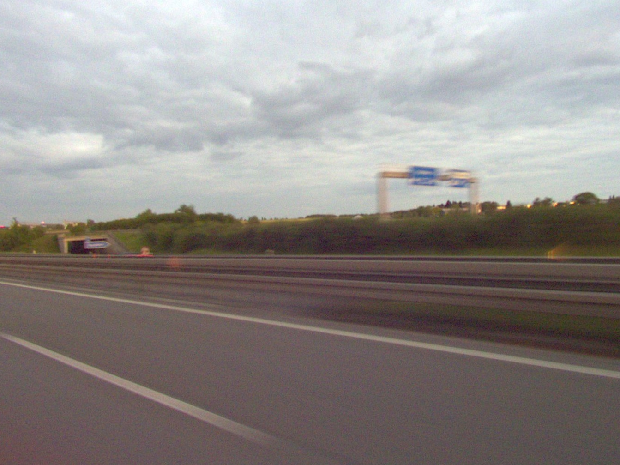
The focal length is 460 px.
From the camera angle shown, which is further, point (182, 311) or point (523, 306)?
point (182, 311)

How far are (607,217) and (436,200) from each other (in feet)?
93.7

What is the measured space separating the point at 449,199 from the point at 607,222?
31.2 m

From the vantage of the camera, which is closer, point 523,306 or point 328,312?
point 523,306

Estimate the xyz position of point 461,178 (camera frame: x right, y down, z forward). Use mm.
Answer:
(20303, -7013, 61688)

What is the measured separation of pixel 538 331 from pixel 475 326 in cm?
106

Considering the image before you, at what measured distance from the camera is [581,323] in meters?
8.05

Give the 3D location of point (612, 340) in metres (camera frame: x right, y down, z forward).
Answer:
(4.36, 1.51, 6.54)

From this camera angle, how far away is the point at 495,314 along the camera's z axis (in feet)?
27.8

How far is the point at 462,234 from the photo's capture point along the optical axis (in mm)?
38604

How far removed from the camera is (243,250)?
65.6 m

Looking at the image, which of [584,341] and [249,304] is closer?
[584,341]

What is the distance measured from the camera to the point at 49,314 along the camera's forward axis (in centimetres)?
1166

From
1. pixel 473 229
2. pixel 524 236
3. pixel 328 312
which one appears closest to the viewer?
pixel 328 312

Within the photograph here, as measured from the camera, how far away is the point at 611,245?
33031 mm

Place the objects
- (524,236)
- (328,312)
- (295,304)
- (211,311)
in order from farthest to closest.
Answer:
(524,236), (295,304), (211,311), (328,312)

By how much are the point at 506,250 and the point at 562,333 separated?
31.8m

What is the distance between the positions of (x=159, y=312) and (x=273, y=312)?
9.82 ft

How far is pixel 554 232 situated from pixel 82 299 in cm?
3073

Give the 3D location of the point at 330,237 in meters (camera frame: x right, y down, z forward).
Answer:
(2.23, 0.49, 49.26)

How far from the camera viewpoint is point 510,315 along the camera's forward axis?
784 cm

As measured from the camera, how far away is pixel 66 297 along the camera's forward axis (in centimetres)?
1633

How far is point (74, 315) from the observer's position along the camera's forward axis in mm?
11436
